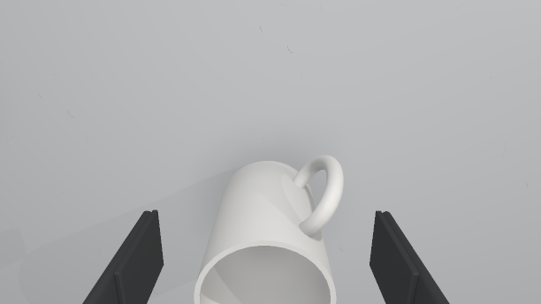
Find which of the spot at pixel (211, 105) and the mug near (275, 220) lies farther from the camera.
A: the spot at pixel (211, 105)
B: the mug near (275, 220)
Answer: A
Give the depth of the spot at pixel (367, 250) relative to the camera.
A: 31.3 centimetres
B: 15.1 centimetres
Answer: A
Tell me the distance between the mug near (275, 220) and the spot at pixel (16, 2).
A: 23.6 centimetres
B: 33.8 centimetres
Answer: A
